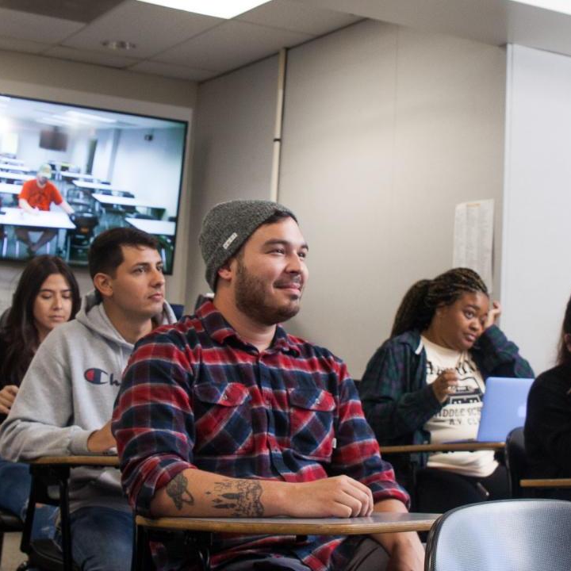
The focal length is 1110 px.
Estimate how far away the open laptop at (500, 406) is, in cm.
375.0
